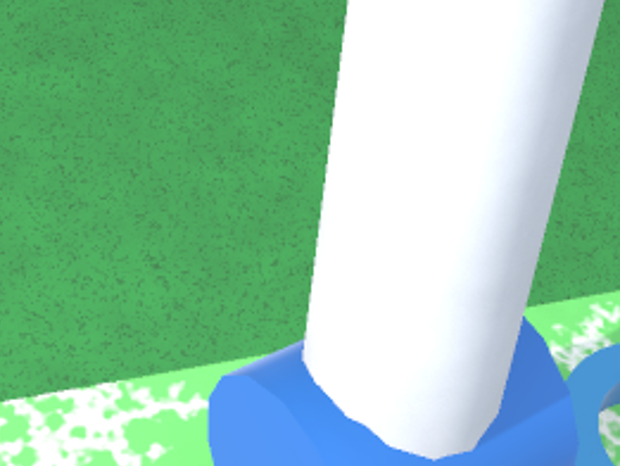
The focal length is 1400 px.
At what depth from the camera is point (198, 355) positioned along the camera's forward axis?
1513 millimetres

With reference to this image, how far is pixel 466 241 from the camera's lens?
427mm

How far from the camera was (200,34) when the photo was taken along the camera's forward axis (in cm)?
186.4

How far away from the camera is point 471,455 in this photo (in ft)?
1.647

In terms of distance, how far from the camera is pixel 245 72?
182.9 centimetres

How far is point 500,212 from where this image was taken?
42.2cm

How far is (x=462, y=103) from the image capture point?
1.288 feet
